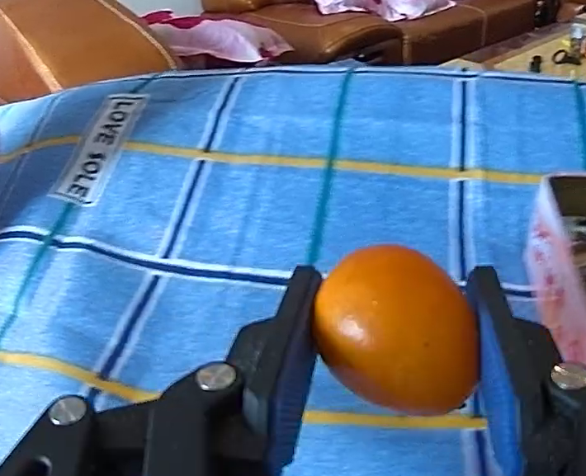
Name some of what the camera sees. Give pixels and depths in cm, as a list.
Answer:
- box [561, 291]: 18.5 cm
- orange [396, 330]: 9.6 cm

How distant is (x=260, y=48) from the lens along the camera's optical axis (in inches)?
53.63

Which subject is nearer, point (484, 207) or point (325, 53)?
point (484, 207)

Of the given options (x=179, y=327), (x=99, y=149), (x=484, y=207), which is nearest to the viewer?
(x=179, y=327)

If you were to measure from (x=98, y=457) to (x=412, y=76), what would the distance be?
0.30 m

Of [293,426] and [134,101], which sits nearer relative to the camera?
[293,426]

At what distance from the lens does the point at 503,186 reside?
272 millimetres

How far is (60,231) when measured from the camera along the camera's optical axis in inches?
11.21

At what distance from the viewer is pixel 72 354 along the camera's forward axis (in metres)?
0.22

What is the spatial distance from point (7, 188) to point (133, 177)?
0.367 ft

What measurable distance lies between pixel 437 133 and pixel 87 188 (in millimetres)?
223

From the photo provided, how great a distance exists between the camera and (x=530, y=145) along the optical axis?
276mm

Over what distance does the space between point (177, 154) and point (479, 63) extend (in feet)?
4.64

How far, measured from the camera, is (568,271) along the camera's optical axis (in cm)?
17.8

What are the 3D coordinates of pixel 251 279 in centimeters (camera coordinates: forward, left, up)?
(25.7, 2.1, -2.1)

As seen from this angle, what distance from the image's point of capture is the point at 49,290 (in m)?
0.25

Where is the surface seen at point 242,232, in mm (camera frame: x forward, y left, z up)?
(278, 28, 3)

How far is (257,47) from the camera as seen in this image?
1345mm
